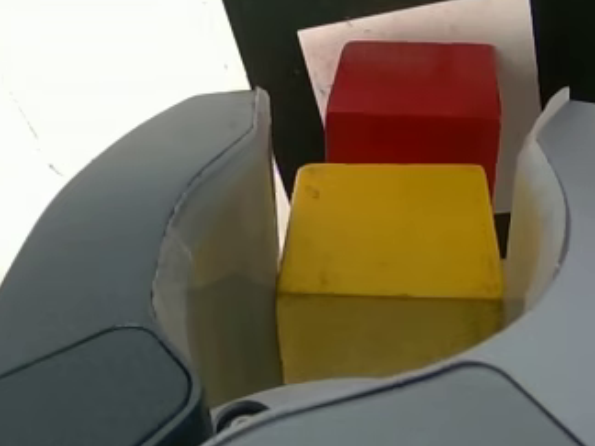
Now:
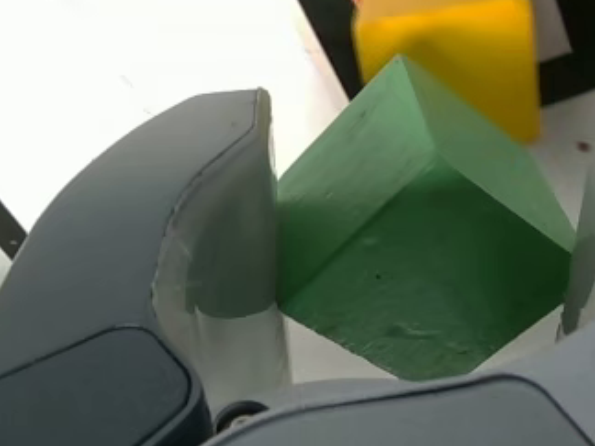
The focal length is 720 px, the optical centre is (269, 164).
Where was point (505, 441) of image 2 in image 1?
on the gripper
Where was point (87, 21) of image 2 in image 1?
out of view
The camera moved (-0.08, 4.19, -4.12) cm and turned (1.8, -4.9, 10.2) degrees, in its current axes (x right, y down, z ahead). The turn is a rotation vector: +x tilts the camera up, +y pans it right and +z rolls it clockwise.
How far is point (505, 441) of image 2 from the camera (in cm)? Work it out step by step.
In image 1: it moves with the camera, so can't triangulate
Depth ≈ 5.6 cm
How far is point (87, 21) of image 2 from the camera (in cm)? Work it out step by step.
In image 1: out of view, so can't triangulate
Depth ≈ 27.1 cm
